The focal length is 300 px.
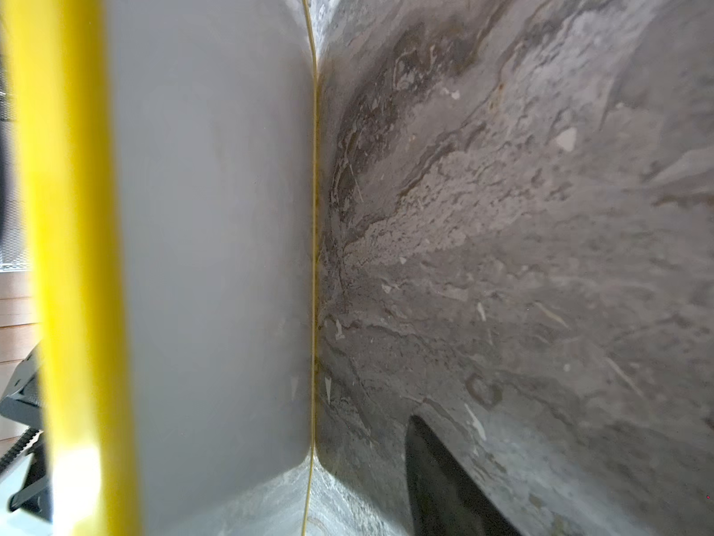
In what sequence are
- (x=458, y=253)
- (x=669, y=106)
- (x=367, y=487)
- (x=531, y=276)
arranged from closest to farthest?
(x=669, y=106) < (x=531, y=276) < (x=458, y=253) < (x=367, y=487)

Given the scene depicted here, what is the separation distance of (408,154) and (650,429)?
0.12 m

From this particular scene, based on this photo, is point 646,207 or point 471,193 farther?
point 471,193

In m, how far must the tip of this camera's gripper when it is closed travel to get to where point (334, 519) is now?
0.19

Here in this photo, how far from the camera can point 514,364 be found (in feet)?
0.38

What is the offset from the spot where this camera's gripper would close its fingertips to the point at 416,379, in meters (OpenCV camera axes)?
(0.040, 0.002, 0.060)

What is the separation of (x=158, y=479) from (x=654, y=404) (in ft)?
0.47

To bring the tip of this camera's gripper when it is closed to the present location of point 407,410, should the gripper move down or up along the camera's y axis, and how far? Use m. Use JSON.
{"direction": "down", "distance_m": 0.020}

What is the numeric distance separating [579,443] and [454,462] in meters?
0.05

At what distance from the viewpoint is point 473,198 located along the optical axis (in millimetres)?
124

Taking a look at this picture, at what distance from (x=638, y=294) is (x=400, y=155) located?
0.337 ft

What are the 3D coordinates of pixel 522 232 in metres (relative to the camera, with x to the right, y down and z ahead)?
(0.055, -0.011, 0.110)

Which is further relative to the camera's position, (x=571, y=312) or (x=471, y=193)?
(x=471, y=193)

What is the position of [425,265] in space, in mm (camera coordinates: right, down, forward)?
(31, -1, 146)

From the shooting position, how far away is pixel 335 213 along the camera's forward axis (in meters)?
0.21

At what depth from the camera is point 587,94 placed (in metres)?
0.09

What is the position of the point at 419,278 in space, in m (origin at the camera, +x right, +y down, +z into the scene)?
(0.029, 0.004, 0.149)

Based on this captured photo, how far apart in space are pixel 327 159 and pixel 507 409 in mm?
171

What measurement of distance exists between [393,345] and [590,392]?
85 mm

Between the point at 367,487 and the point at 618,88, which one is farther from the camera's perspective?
the point at 367,487

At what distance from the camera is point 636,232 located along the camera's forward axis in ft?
0.29

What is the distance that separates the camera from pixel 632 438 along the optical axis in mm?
91

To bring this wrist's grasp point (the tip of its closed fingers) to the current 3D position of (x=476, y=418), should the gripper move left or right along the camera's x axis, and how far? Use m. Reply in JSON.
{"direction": "right", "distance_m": 0.059}

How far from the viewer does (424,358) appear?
15.0 cm

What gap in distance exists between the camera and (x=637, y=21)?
8.5 cm

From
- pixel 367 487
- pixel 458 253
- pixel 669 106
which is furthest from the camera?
pixel 367 487

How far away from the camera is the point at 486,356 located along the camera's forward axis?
124 millimetres
